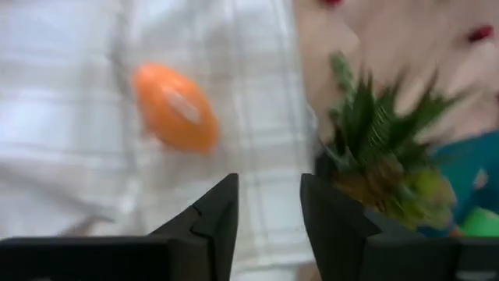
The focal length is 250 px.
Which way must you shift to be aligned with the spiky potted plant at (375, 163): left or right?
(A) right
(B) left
A
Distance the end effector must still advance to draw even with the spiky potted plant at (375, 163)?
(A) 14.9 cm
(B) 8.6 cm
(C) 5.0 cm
C
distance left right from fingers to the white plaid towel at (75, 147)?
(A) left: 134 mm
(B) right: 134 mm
A
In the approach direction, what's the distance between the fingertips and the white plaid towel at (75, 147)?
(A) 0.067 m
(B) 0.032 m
A
